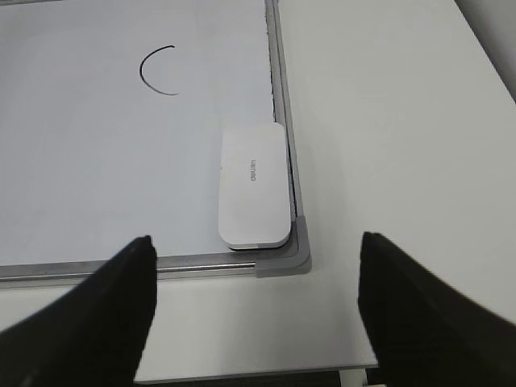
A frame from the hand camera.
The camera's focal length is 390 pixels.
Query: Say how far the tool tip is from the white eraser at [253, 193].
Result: 8.8 in
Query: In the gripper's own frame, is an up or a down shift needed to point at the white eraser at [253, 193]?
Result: down
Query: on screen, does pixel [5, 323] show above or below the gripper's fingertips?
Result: below
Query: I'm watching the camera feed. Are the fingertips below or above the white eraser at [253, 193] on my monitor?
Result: below
